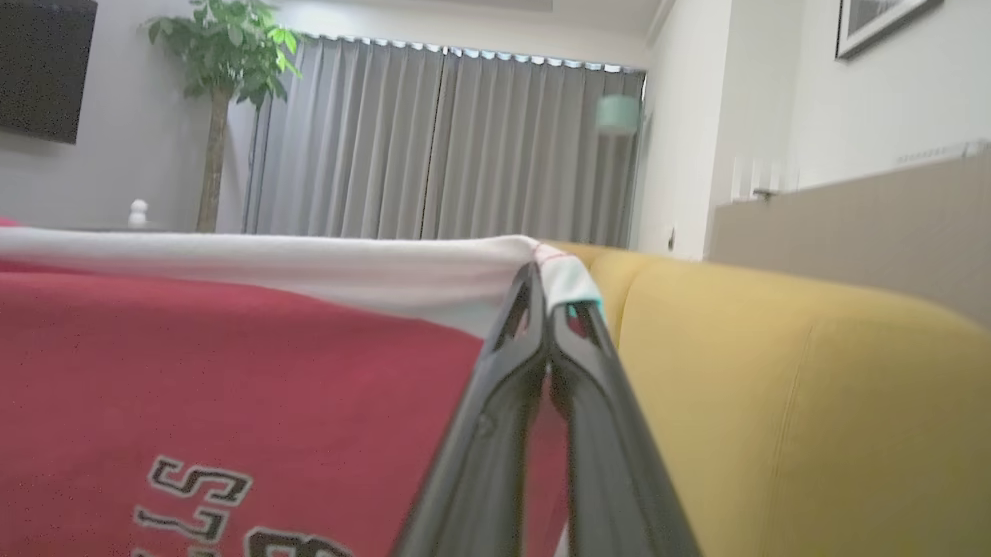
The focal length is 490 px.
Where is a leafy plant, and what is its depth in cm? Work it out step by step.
Position in the image: (235, 48)
Edges: (216, 94), (231, 0)
Apparent span = √((231 - 216)² + (94 - 0)²) = 95 px
Real span ≈ 58.2 cm
Distance = focal length · real span / apparent span = 490 · 58.2 / 95 = 300.2 cm
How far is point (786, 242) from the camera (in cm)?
123.5
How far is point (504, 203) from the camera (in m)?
3.803
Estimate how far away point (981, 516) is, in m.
0.495
